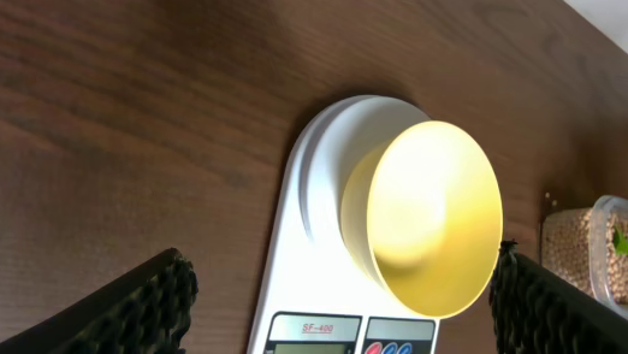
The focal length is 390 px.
(1) Looking at the image, how far left or right of the fingertips is the pale-yellow bowl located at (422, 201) in cm? Positive means right.
Solution: +6
(2) For alignment with the white scale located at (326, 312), would you move the gripper left or right?
Solution: left
(3) how much up/down does the arm need to go, in the gripper's frame, to face the white scale straight on
(in cm) Positive means up.
Solution: -14
(4) How much more must the gripper move forward for its fingers to be level with the pale-yellow bowl in cm?
Solution: 17
